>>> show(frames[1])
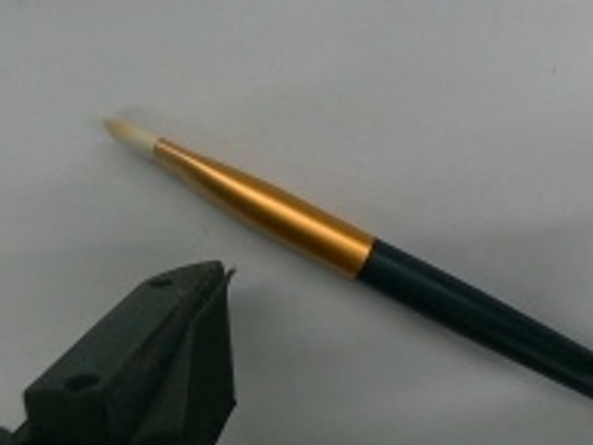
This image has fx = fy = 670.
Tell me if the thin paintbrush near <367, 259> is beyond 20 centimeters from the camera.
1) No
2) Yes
1

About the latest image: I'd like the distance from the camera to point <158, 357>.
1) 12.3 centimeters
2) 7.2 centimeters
2

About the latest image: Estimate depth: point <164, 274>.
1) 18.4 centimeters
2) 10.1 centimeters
2

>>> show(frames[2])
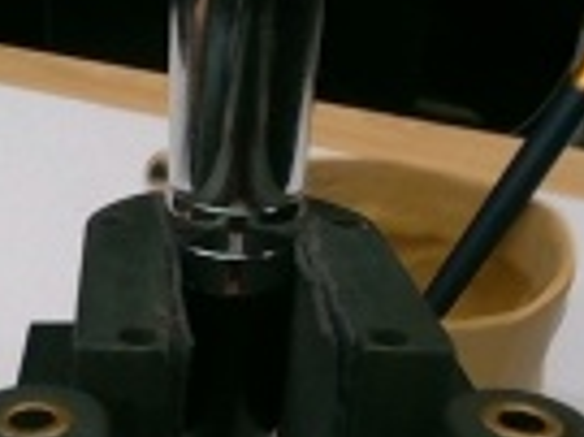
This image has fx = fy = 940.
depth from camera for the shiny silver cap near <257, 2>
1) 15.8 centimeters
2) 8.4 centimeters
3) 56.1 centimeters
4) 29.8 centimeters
2

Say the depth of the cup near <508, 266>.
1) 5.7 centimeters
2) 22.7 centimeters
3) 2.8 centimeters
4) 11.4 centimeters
2

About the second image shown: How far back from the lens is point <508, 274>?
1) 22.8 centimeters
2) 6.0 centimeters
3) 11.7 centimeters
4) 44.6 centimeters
1

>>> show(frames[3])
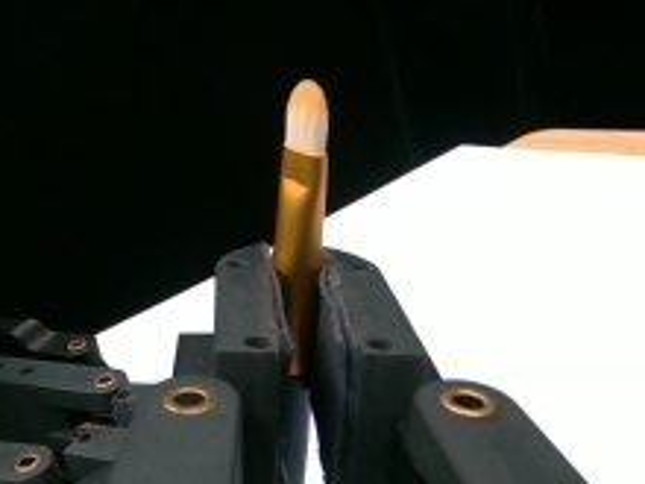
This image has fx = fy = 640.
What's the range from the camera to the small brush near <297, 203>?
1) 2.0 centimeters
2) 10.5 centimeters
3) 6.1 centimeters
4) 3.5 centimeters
2

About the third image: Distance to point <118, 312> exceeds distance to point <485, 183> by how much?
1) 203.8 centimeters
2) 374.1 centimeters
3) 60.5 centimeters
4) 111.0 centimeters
3

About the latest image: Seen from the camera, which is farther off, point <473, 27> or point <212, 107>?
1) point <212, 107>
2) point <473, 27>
2

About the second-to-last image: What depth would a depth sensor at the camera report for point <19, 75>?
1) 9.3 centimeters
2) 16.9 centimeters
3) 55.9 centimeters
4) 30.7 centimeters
3

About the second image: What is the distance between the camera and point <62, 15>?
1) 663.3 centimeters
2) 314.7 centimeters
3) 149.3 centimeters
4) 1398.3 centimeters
3

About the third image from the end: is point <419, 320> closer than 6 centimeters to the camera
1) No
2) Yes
1

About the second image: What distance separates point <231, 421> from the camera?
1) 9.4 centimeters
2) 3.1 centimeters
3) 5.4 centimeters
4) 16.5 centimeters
1

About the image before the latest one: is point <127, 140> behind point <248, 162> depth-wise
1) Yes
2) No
1

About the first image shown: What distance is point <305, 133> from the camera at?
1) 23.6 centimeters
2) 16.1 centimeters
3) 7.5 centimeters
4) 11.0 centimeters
4

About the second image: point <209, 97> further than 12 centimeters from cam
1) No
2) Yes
1

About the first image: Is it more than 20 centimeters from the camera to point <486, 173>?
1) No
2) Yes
1

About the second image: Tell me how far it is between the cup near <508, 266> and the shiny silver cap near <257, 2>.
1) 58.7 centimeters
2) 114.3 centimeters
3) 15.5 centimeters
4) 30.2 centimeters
3

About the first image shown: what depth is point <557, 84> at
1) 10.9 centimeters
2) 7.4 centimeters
1

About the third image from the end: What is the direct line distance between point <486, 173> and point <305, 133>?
3.1 centimeters.

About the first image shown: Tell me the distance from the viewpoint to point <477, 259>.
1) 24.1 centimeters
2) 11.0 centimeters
2

